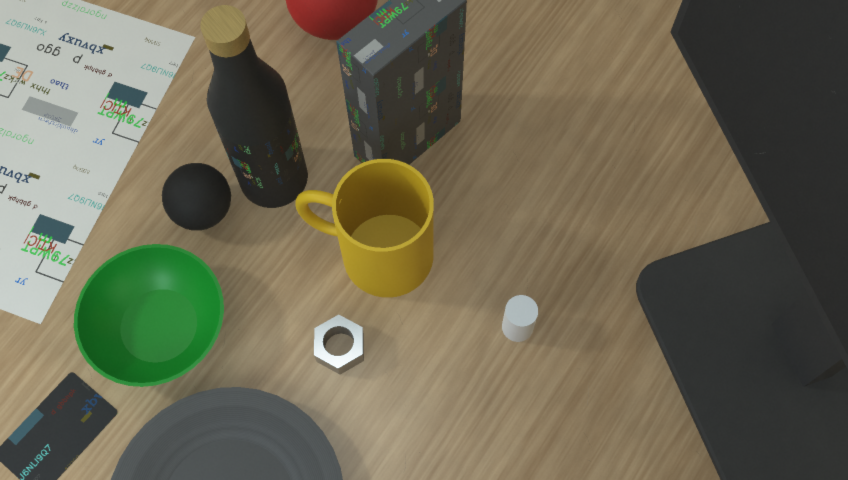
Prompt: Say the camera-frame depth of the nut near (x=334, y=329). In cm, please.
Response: 81.8

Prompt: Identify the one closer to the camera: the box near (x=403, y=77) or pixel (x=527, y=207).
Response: box near (x=403, y=77)

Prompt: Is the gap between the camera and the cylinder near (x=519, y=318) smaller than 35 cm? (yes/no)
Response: no

